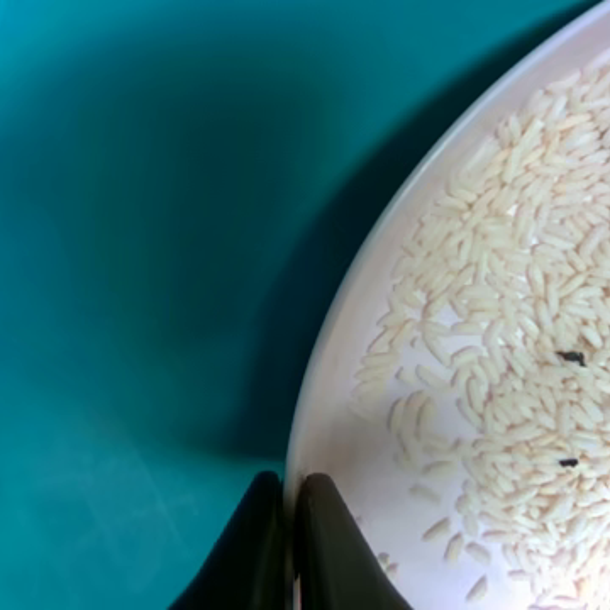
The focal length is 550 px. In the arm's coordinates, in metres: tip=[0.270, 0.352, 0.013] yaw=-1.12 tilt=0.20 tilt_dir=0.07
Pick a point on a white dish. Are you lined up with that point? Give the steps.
White dish: at (341, 446)
Where the gripper would land: (285, 474)
Gap right in the picture ≈ 0.010 m
Gap up in the picture ≈ 0.006 m
Picture right, in the arm's axes = (cos(yaw), sin(yaw)) = (cos(-1.12), sin(-1.12)) = (0.436, -0.900)
Picture up, in the arm's axes = (-sin(yaw), cos(yaw)) = (0.900, 0.436)
Move = gap right × picture right + gap up × picture up = 0.010 × (0.436, -0.900) + 0.006 × (0.900, 0.436) = (0.010, -0.006) m
Target = tip + move = (0.270, 0.352) + (0.010, -0.006) = (0.280, 0.346) m
Distance to move = √(0.010² + (-0.006)²) = 0.012 m
Lined up (within 0.02 m)? 0.012 < 0.02, so yes
